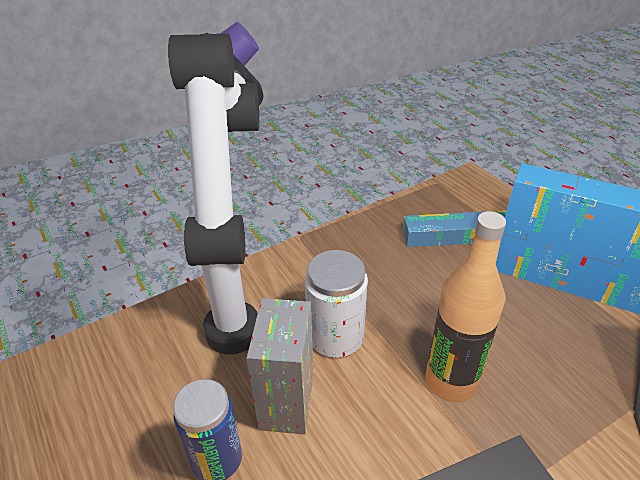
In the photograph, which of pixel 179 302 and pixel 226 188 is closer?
pixel 226 188

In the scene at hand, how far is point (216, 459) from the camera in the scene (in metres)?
0.641

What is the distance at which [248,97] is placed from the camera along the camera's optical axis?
72.4 cm

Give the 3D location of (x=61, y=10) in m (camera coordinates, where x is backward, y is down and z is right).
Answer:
(-2.526, -1.072, -1.208)

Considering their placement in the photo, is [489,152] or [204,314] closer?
[204,314]

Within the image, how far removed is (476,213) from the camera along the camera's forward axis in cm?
102.0

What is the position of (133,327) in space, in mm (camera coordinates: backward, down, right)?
(-873, 141, -301)

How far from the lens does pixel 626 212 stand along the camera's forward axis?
784 millimetres

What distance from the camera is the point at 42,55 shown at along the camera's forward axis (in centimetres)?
260.5

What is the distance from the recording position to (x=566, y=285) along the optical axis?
90.8cm

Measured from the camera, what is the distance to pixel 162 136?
305.9cm

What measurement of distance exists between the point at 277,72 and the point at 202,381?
9.222 feet

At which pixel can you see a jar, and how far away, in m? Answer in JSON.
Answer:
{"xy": [336, 302], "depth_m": 0.735}

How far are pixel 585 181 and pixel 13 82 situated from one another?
8.831 ft

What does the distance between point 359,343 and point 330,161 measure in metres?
2.100

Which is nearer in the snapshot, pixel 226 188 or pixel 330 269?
pixel 226 188

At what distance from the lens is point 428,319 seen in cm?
87.7

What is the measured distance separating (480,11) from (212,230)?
135.57 inches
